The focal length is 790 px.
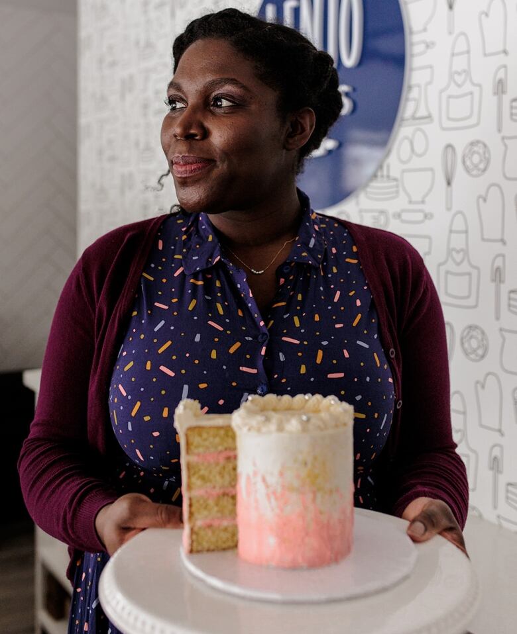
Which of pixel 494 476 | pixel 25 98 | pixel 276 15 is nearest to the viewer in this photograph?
pixel 494 476

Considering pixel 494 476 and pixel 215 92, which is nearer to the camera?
pixel 215 92

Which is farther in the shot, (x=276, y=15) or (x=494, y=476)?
(x=276, y=15)

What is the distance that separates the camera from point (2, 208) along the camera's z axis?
405 centimetres

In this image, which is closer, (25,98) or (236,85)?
(236,85)

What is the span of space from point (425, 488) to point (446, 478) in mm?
56

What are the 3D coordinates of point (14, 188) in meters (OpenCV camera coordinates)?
(-1.26, -0.67, 4.08)

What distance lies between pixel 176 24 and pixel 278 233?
5.15ft

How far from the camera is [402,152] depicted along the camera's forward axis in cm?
167

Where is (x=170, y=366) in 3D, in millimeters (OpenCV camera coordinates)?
(-116, 65, 1031)

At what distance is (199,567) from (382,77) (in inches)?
49.5

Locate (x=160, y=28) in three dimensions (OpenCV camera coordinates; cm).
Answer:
(-32, -95, 260)

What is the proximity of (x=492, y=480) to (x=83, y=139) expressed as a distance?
2258 millimetres

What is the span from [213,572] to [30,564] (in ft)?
8.96

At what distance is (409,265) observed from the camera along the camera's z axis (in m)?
1.19

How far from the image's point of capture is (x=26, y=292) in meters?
4.16

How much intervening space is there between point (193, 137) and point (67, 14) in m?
3.46

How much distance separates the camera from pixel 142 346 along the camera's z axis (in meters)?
1.06

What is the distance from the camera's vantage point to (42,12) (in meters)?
4.03

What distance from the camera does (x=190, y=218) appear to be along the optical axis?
1.19 metres

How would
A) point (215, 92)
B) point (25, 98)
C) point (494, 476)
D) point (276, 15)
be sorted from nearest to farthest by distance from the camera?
1. point (215, 92)
2. point (494, 476)
3. point (276, 15)
4. point (25, 98)

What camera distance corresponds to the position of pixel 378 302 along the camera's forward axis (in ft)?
3.72

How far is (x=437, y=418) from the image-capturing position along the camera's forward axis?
3.85 ft
